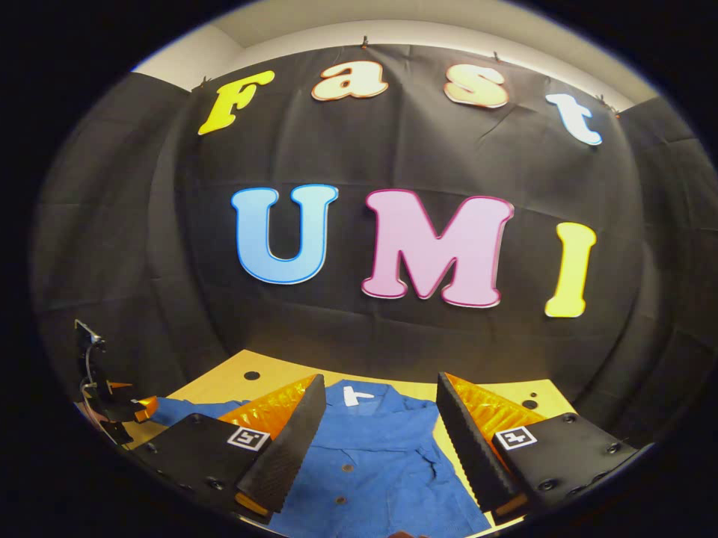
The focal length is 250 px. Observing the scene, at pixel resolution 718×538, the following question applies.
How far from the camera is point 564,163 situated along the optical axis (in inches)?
16.47

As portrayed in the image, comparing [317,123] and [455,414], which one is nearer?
[455,414]

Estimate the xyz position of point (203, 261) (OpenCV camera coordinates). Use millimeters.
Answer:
(-552, -35, 710)

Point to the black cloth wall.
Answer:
(422, 343)

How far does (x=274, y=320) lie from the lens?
0.717 m

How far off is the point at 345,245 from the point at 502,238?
39.7cm

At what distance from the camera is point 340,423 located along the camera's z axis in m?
0.461

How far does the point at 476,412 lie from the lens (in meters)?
0.082

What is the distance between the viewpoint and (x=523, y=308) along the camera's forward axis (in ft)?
1.716

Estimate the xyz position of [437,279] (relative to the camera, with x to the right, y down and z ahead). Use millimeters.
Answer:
(194, 28, 564)

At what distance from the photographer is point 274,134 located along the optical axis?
57.0 cm

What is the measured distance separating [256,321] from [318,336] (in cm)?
22.5

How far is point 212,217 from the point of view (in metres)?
0.640

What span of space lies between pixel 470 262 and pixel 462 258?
2.5 centimetres

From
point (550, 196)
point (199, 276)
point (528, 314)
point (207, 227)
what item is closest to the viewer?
point (550, 196)

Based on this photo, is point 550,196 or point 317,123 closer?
point 550,196

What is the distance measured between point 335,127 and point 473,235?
0.492 m

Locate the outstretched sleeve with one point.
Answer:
(186, 410)

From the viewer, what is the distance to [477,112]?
459mm
